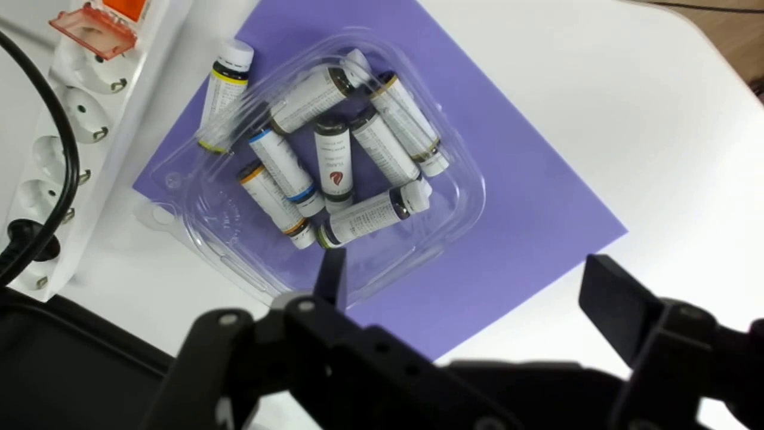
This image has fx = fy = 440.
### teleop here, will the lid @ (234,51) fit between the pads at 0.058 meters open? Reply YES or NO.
YES

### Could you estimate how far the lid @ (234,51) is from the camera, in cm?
29.5 centimeters

